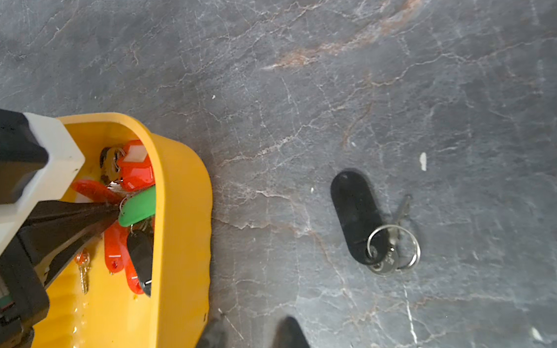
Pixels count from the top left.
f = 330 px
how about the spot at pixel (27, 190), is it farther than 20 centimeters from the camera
no
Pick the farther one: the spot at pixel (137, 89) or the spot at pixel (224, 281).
The spot at pixel (137, 89), I'd say.
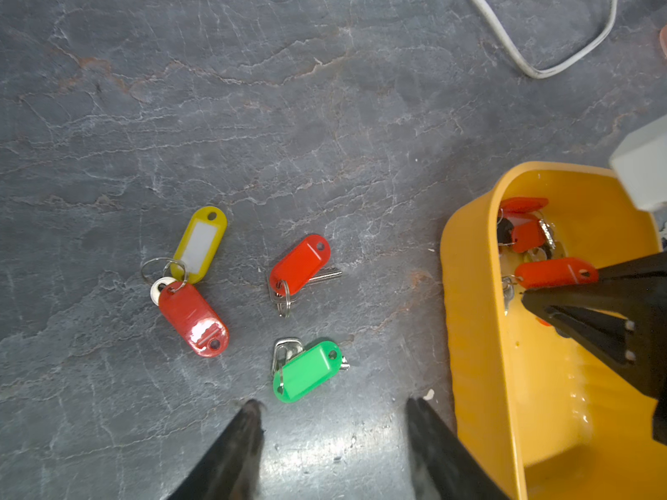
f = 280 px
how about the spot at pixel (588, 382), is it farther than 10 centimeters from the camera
yes
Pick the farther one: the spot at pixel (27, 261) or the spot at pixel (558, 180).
The spot at pixel (558, 180), I'd say.
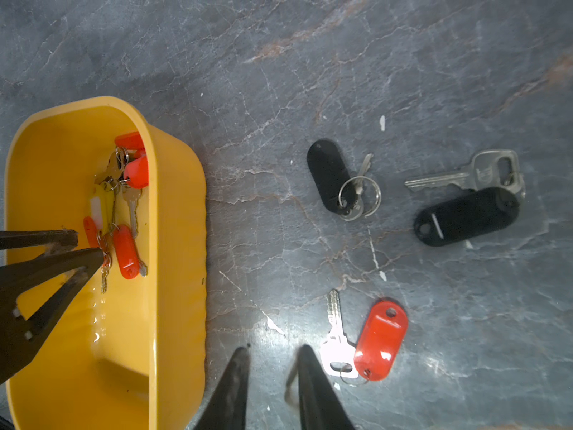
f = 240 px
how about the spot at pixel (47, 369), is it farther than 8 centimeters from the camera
yes
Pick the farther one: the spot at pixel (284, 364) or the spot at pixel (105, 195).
The spot at pixel (105, 195), I'd say.
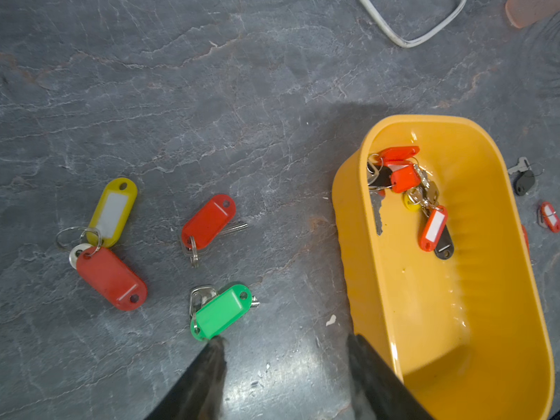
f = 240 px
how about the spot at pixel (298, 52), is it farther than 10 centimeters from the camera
yes
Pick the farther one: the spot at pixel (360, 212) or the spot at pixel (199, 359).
The spot at pixel (360, 212), I'd say.
